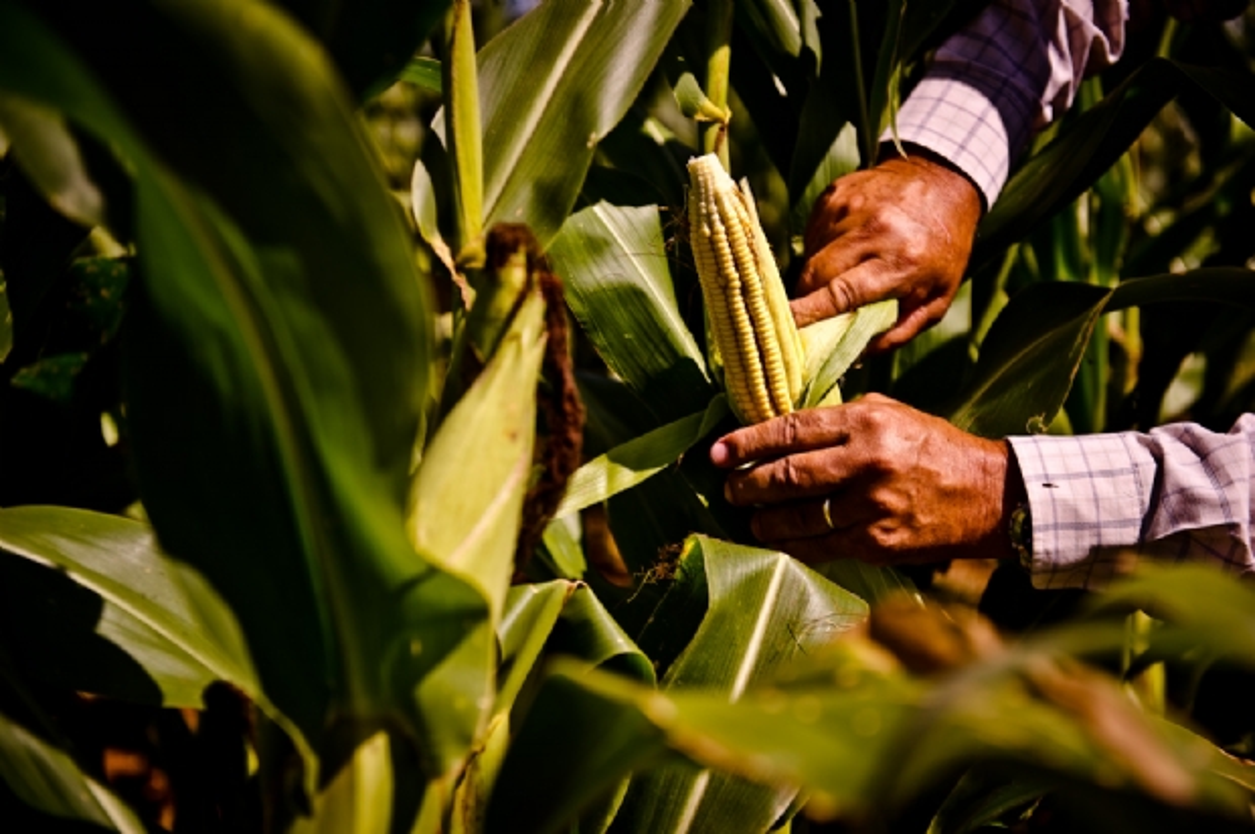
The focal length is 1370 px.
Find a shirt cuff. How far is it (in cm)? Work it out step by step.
Position in the image: (1083, 505)
Edges: (1077, 586), (1092, 436)
Size in the image = sqrt((1092 - 1077)**2 + (586 - 436)**2) = 151 px
Real size ~ 8.6 cm
Depth = focal length * real size / size in the image = 1370 * 8.6 / 151 = 78.0 cm
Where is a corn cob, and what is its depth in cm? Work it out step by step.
Position in the image: (743, 296)
Edges: (705, 156), (774, 415)
Size in the image = sqrt((774 - 705)**2 + (415 - 156)**2) = 268 px
Real size ~ 14.3 cm
Depth = focal length * real size / size in the image = 1370 * 14.3 / 268 = 73.1 cm
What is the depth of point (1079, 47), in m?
0.99
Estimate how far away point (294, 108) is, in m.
0.44
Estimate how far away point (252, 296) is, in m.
0.47
